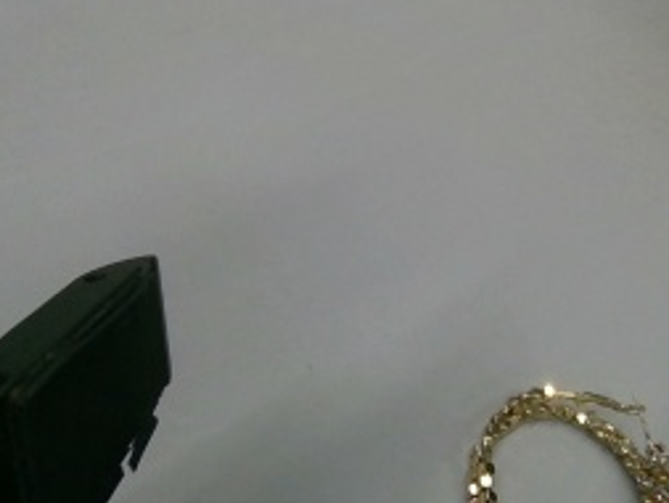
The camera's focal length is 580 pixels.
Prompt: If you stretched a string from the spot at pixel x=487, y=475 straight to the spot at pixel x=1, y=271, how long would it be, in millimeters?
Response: 133

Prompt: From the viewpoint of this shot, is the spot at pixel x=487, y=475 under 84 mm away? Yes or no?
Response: No.

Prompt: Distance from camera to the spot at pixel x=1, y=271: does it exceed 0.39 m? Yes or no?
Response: No.

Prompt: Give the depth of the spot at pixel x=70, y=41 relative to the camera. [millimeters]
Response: 222

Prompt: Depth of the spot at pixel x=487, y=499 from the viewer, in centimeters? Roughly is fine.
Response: 12

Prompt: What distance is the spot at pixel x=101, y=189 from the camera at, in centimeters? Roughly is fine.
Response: 18

